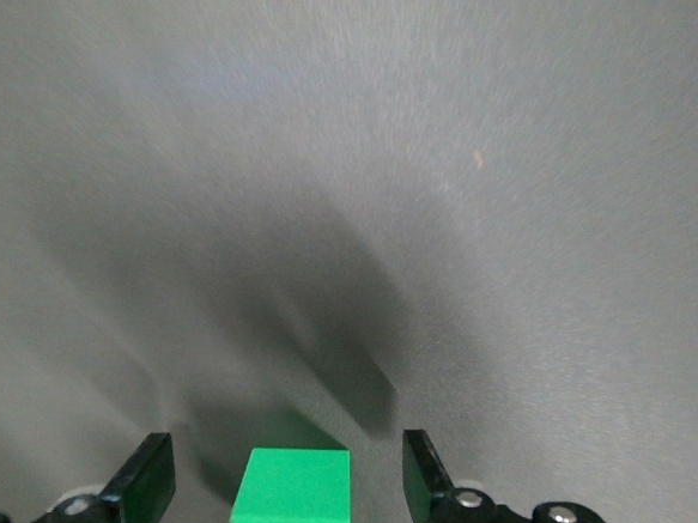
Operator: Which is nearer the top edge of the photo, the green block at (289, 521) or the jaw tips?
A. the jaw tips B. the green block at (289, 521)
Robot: A
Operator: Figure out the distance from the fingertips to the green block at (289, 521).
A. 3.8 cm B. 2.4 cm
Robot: A
